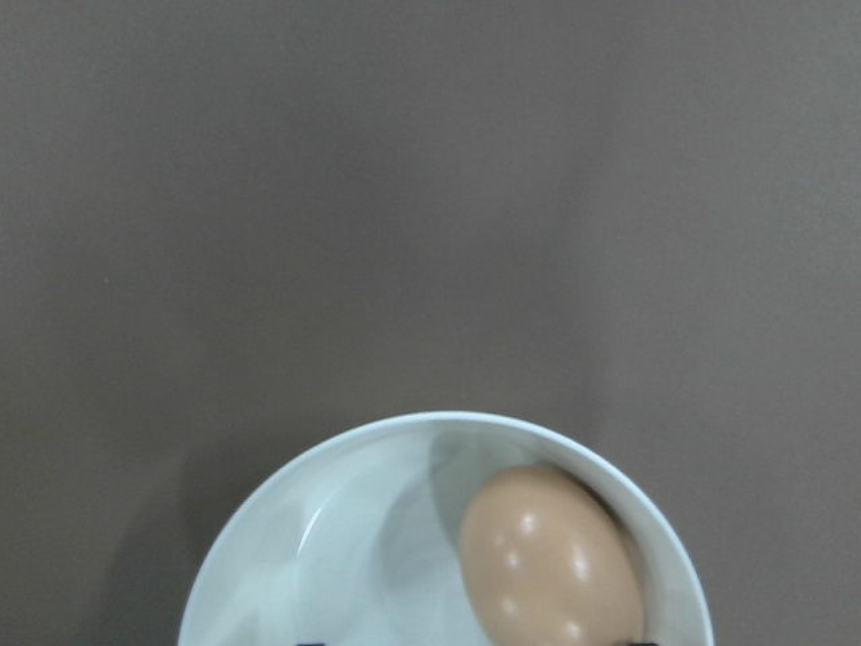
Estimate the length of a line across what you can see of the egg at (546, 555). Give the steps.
True span ~ 4.2 cm
Opposite edges: (459, 555), (630, 555)
Apparent span = 630 - 459 = 171 px
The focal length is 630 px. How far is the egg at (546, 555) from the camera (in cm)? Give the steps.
Distance = focal length * true span / apparent span = 630 * 4.2 / 171 = 15.5 cm
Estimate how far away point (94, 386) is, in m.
0.180
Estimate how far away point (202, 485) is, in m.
0.181
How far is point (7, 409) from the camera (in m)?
0.179
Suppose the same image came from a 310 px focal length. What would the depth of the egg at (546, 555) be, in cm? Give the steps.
Distance = focal length * true span / apparent span = 310 * 4.2 / 171 = 7.6 cm
